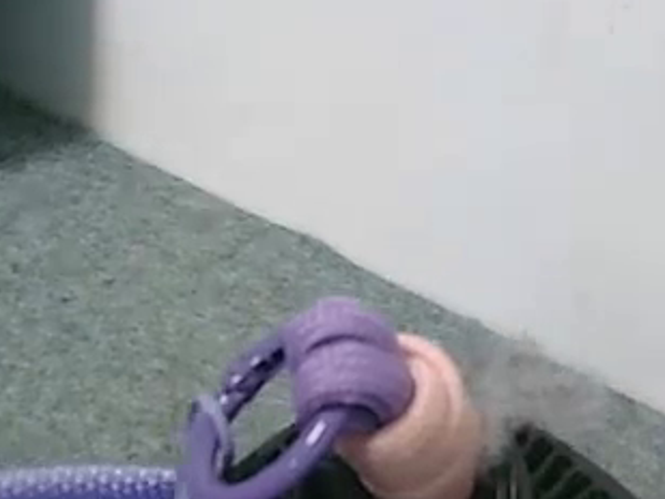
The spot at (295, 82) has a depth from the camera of 53.6 cm.
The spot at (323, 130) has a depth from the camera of 53.9 cm.
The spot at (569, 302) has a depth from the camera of 48.9 cm.
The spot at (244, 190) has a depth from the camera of 59.3 cm.
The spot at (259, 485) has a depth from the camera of 10.5 cm.
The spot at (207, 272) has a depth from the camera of 53.7 cm.
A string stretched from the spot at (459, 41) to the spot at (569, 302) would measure 14.4 cm.
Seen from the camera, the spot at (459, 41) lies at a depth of 46.7 cm.
